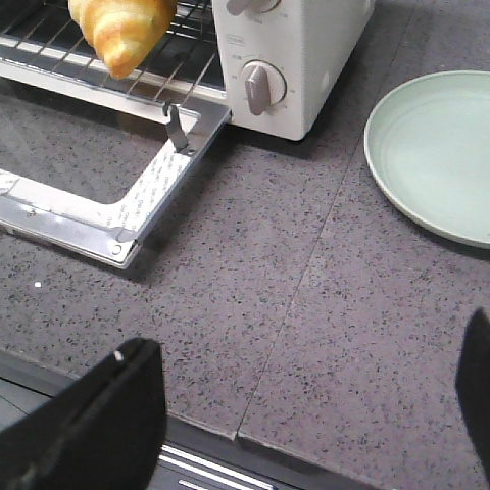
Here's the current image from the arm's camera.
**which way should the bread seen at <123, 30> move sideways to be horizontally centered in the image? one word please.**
right

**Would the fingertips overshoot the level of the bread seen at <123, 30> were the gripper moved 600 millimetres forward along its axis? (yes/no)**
yes

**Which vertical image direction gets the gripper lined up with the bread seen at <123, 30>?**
up

